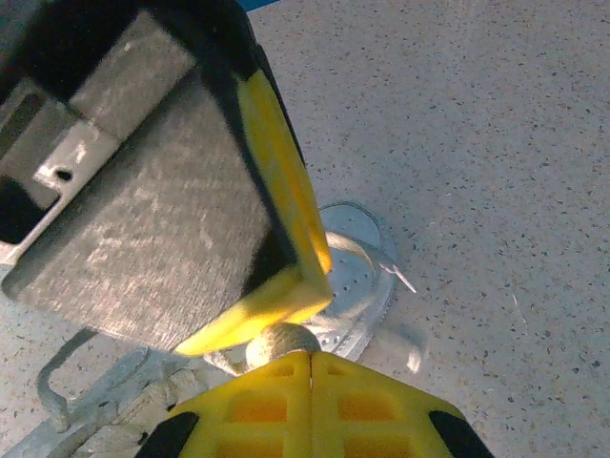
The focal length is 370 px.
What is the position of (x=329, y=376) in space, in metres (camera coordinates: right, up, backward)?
(0.005, -0.029, -0.076)

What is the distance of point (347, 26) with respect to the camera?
0.37 metres

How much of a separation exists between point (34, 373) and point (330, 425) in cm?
26.7

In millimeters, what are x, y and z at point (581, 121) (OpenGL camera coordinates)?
(210, 85, -282)

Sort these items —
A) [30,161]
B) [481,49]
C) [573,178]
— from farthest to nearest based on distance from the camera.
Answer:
[481,49]
[573,178]
[30,161]

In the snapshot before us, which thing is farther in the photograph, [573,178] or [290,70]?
[290,70]

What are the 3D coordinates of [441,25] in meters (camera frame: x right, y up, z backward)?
(0.130, 0.199, -0.355)

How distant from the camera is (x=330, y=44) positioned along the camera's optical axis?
1.192ft

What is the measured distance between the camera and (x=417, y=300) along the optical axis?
235mm

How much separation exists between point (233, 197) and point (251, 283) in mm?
17

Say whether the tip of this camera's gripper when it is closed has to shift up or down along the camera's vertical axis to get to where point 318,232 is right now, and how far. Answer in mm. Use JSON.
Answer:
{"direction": "up", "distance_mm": 35}

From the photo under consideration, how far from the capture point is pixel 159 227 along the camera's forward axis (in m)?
0.06

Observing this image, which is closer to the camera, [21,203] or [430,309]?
[21,203]

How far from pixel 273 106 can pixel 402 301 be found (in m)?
0.17

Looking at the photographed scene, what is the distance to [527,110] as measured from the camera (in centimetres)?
29.4

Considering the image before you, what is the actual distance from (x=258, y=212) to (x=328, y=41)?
357 millimetres

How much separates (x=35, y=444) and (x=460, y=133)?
0.31 meters

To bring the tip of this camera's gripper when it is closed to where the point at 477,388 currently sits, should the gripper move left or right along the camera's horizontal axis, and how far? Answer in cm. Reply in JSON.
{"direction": "right", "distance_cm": 9.4}

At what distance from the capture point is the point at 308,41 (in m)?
0.37

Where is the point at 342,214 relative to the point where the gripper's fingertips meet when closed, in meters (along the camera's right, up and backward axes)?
(0.019, 0.045, -0.120)

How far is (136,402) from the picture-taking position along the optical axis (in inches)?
5.27

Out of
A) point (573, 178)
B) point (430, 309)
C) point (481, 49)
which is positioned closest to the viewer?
point (430, 309)

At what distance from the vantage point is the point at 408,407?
6.4 cm

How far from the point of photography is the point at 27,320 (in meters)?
0.26

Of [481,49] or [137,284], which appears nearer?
[137,284]

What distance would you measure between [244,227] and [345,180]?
8.98 inches

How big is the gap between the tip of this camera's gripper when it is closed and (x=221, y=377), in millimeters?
70
